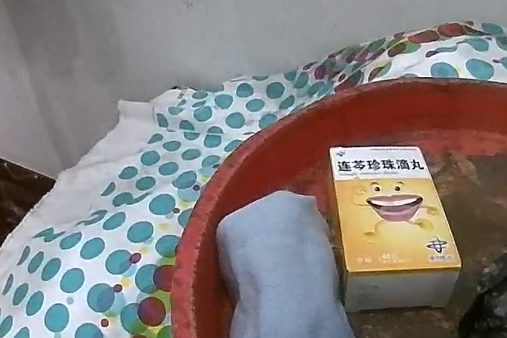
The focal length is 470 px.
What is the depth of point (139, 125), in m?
0.58
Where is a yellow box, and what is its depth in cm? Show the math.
Position in the image: (391, 226)
Endpoints: (335, 229), (447, 224)
Size in the image = sqrt((447 - 335)^2 + (229 - 224)^2) = 112 px
Real size ≈ 5.2 cm
Depth = focal length * real size / size in the image = 470 * 5.2 / 112 = 21.8 cm
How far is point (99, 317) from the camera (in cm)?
33.8
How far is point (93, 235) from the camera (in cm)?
38.6
